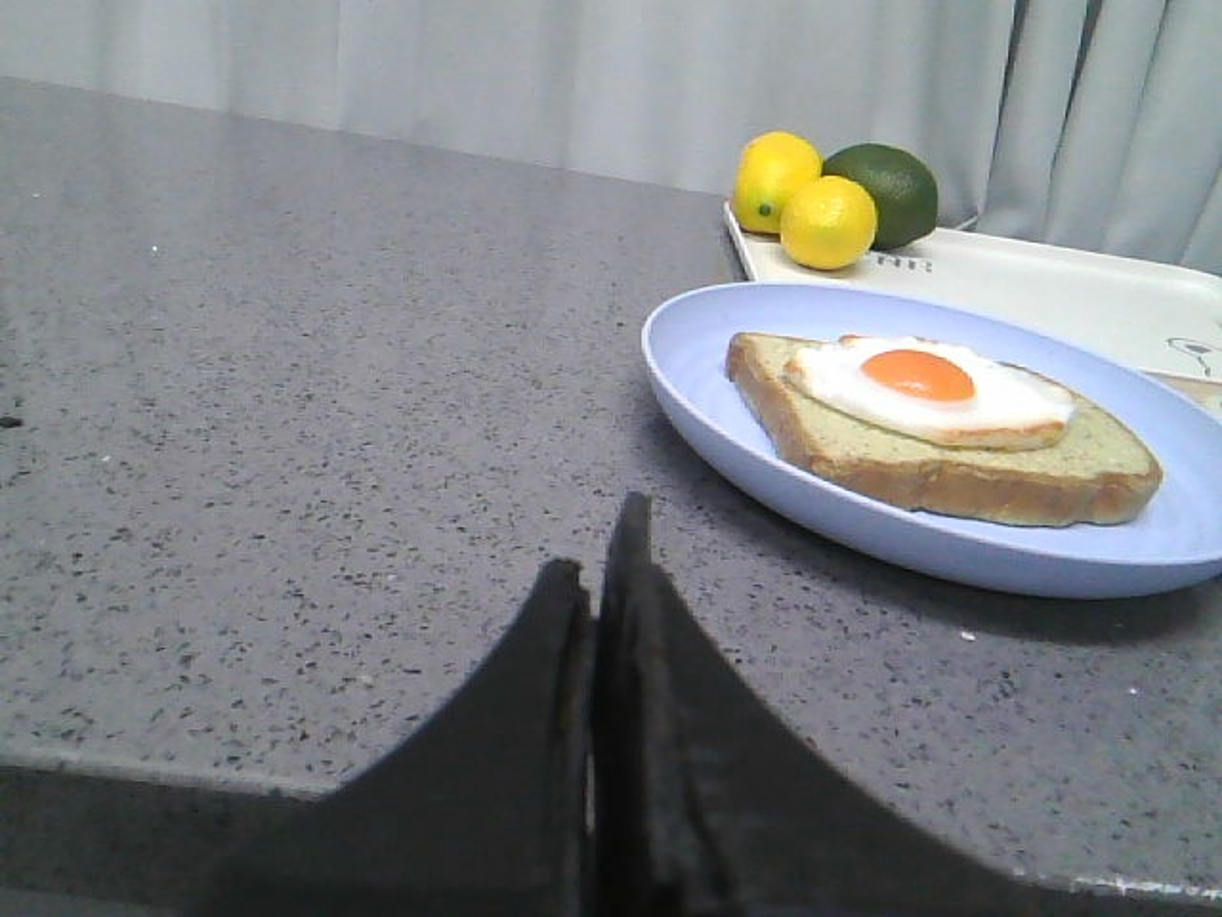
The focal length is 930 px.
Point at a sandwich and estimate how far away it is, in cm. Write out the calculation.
Location: (936, 425)
Edges: (739, 395), (1158, 462)
Size in pixels = √((1158 - 739)² + (462 - 395)²) = 424 px
Actual size ≈ 15.2 cm
Distance from the camera = focal length · actual size / size in pixels = 930 · 15.2 / 424 = 33.3 cm
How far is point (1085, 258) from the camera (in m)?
0.708
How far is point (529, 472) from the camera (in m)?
0.308
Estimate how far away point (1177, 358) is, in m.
0.538
